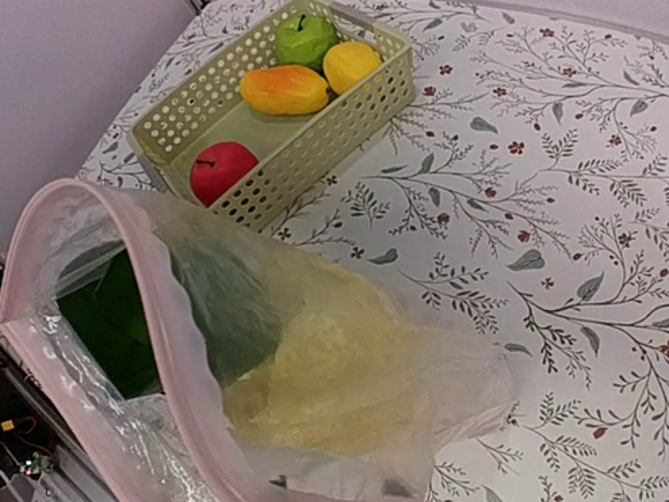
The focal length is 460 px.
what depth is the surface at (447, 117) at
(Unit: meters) 0.477 meters, roughly.
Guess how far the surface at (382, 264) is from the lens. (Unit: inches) I'd estimate 16.8 inches.
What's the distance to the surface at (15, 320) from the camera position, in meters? Depth: 0.155 meters.
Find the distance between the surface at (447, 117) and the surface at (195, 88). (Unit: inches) It's about 12.0 inches.
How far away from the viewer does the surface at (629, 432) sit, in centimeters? The camera is 29.4 centimeters from the surface at (629, 432).
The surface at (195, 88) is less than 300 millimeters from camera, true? No.
